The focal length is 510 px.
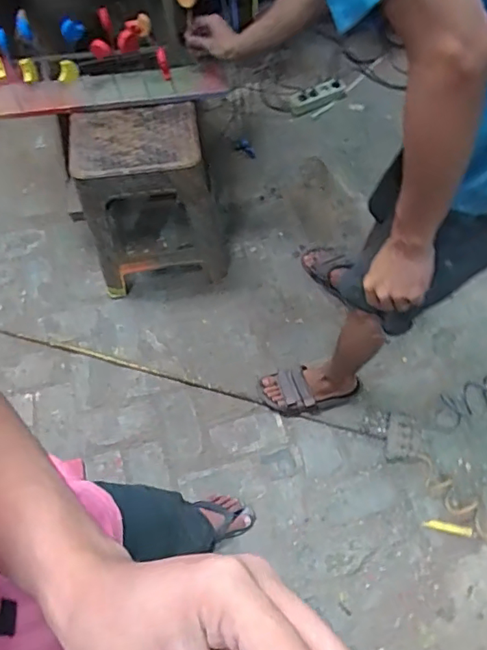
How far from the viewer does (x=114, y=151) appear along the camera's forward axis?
3.726 feet

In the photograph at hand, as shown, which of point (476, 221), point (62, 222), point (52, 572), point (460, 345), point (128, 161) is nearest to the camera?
point (52, 572)

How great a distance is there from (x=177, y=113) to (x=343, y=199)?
2.128 ft

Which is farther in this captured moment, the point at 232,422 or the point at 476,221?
the point at 232,422

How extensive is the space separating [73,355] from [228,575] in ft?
4.506

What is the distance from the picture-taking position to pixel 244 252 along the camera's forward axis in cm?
161.5

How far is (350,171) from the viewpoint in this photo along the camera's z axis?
180.1 cm

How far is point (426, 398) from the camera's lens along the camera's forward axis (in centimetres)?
138.5

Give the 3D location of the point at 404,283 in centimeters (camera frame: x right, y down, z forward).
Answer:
(21.6, -5.5, 68.1)

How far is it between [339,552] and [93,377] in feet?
2.619

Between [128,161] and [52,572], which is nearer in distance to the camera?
[52,572]

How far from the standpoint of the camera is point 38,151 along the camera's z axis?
1.847 m

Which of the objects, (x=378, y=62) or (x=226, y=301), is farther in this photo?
(x=378, y=62)

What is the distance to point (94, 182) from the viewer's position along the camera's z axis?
1.124m

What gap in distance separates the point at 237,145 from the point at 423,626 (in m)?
1.500

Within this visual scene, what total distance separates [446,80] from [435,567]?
3.746ft

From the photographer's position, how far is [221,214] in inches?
62.49

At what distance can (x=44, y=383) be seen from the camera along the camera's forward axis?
4.661ft

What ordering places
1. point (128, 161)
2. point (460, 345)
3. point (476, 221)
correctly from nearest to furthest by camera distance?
point (476, 221) < point (128, 161) < point (460, 345)

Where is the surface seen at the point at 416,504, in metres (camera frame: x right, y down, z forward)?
(0.435, 0.450, 1.281)

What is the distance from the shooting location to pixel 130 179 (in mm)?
1129

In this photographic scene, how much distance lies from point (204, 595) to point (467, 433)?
4.333 ft

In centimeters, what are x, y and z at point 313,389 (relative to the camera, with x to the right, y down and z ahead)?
(18.1, 16.6, 131.1)
